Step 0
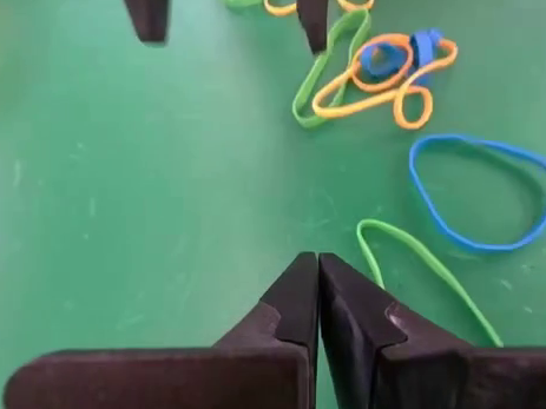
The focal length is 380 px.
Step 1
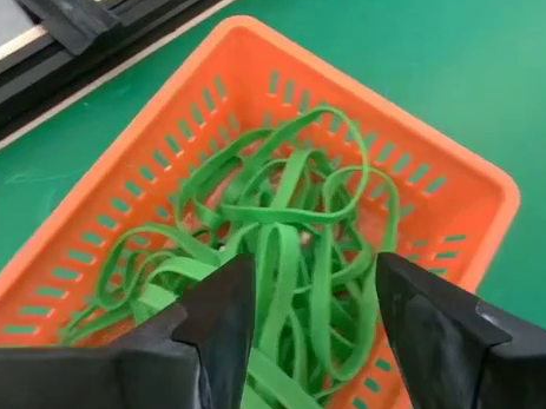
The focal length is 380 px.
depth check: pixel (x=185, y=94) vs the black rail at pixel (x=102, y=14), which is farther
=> the black rail at pixel (x=102, y=14)
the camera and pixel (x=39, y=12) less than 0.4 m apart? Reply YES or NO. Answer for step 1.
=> YES
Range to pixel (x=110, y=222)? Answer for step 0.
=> 0.198 m
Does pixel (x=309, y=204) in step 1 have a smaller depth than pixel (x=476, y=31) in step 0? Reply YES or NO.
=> YES
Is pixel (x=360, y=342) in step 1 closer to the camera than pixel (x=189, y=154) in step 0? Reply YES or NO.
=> YES
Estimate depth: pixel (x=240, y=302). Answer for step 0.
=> 0.166 m
